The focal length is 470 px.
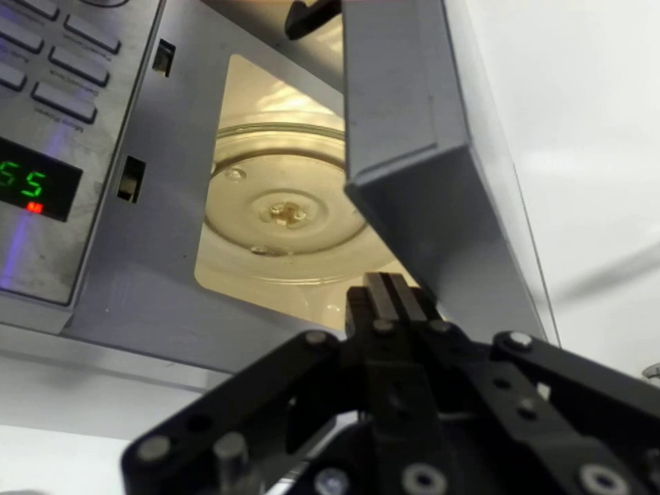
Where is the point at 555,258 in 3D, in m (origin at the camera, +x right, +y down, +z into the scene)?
(0.294, 0.015, 0.643)

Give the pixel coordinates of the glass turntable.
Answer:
(284, 207)

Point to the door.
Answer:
(439, 220)

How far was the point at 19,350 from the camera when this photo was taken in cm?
18.4

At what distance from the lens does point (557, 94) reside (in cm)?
40.6

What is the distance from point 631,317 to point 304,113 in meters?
0.727

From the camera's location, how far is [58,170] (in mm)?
170

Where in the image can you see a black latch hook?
(312, 17)

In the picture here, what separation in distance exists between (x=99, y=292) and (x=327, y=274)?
39.4cm

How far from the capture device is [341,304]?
1.955ft

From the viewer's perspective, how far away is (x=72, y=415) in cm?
30.7

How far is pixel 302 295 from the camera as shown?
605 millimetres

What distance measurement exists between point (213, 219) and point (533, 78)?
0.314m

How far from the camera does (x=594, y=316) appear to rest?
0.814m

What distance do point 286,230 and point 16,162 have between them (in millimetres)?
340

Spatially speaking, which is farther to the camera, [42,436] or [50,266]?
[42,436]

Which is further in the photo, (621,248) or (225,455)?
(621,248)

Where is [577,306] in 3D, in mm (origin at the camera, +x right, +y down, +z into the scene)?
(388, 94, 776)

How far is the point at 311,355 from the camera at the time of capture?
0.373ft

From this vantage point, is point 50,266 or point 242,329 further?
point 242,329
